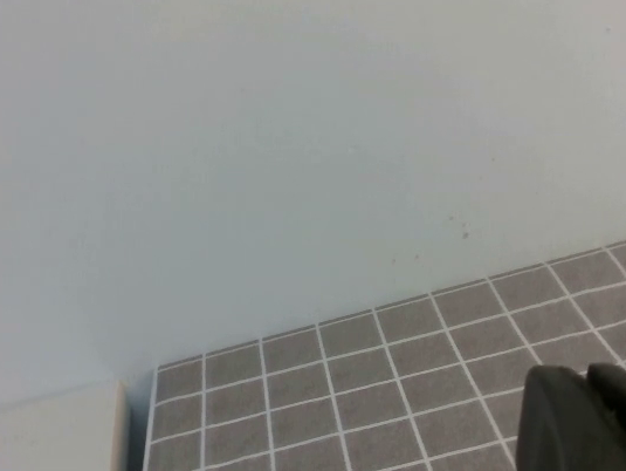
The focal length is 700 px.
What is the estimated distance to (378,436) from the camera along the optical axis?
509 mm

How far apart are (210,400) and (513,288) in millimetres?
279

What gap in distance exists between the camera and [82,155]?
53.8 cm

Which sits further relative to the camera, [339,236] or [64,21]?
[339,236]

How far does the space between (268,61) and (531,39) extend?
0.203 meters

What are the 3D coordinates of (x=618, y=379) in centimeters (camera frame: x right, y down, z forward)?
(4.4, 2.1, 10.4)

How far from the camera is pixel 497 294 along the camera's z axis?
62.4 cm

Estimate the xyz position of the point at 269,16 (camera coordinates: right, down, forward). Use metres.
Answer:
(-0.031, -0.157, 0.510)

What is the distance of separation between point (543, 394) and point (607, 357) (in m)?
0.469

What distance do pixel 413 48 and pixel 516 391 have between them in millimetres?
266

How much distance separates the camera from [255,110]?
541 mm

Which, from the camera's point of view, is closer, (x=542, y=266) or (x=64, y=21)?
(x=64, y=21)

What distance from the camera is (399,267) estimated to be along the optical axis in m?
0.629

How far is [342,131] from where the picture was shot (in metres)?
0.560

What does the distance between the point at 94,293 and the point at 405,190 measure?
277 mm

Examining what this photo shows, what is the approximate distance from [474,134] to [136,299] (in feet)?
1.036

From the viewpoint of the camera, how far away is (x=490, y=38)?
54.3 cm

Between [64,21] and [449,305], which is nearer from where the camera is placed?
[64,21]

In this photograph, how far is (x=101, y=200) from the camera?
0.558 meters

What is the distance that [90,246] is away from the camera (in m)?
0.575

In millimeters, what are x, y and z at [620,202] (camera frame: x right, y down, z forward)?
(268, -29, 628)
